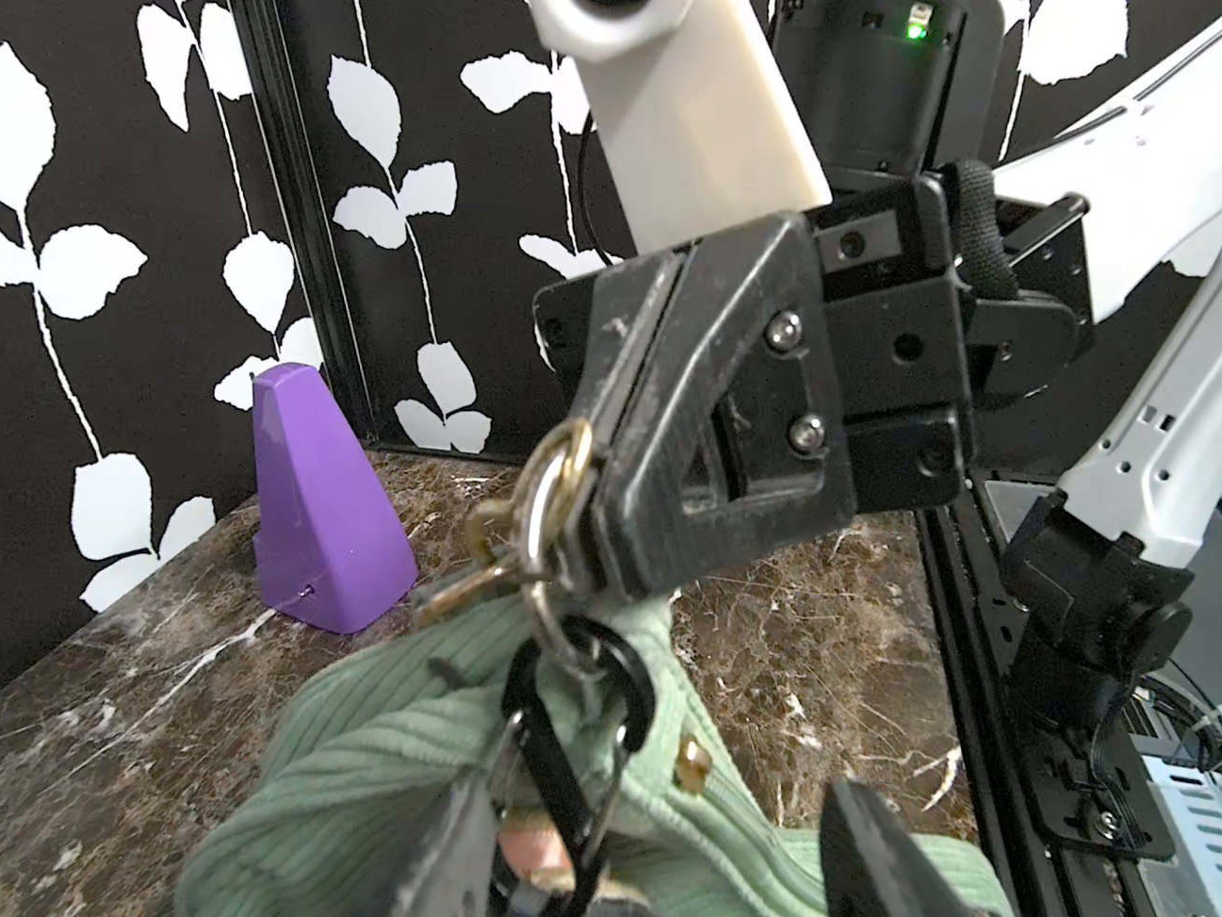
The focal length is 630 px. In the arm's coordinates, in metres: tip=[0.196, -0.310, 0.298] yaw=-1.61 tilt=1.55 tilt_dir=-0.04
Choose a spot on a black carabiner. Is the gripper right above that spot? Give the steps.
Black carabiner: pixel (552, 774)
Going straight down, the gripper lands at: (653, 809)
Offset right in the picture: about -0.014 m
Offset up in the picture: about -0.003 m
Picture right, in the arm's axes = (cos(yaw), sin(yaw)) = (cos(-1.61), sin(-1.61)) = (-0.039, -0.999)
Picture up, in the arm's axes = (-sin(yaw), cos(yaw)) = (0.999, -0.039)
Move = offset right * picture right + offset up * picture up = -0.014 * (-0.039, -0.999) + (-0.003) * (0.999, -0.039) = (-0.002, 0.014) m
Goal = tip + move = (0.196, -0.310) + (-0.002, 0.014) = (0.194, -0.296) m
Length of the move = sqrt((-0.002)^2 + 0.014^2) = 0.014 m
Lined up (within 0.02 m)? 0.014 < 0.02, so yes
